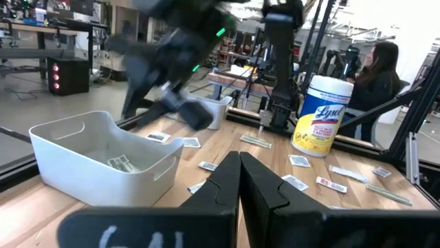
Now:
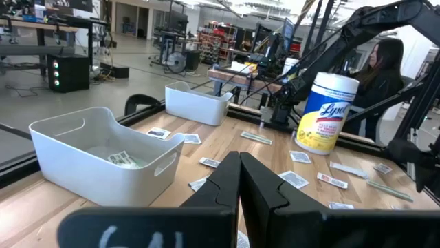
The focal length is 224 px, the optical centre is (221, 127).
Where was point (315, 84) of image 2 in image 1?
[310, 87]
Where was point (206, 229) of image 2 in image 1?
on the gripper
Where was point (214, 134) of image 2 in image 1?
[214, 138]
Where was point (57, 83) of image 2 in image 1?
[57, 86]
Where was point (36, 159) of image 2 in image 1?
[35, 163]
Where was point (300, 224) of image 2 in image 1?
on the gripper
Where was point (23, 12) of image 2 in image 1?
[23, 16]
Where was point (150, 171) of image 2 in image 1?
[149, 176]
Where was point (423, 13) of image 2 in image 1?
moved
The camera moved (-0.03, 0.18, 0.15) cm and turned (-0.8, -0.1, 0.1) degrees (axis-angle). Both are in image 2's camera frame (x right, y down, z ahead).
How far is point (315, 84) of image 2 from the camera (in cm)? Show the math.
Same point in image 1: (310, 87)
Lens distortion: small
With the camera's turn undone = (310, 87) rotated by (0.8, 0.1, -0.1) degrees = (311, 84)
Disparity in x = 311 - 315 = -4 px, too small to triangulate
Depth by eye ≈ 59.6 cm
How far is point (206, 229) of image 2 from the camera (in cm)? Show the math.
Same point in image 1: it moves with the camera, so can't triangulate
Depth by eye ≈ 3.5 cm
